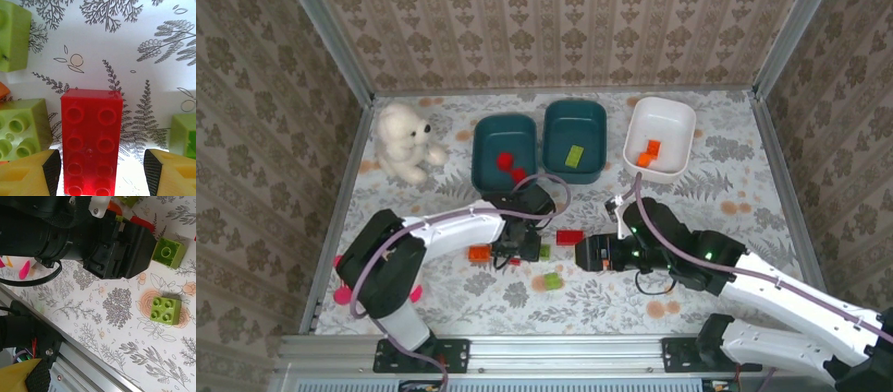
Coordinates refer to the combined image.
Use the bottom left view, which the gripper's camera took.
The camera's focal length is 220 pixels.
the green lego at [166, 310] depth:
26.7 centimeters
3D distance between the green lego at [166, 310] and the metal table rail at [107, 373]:
14.8 centimeters
the green lego at [166, 310] width:
3.6 centimeters
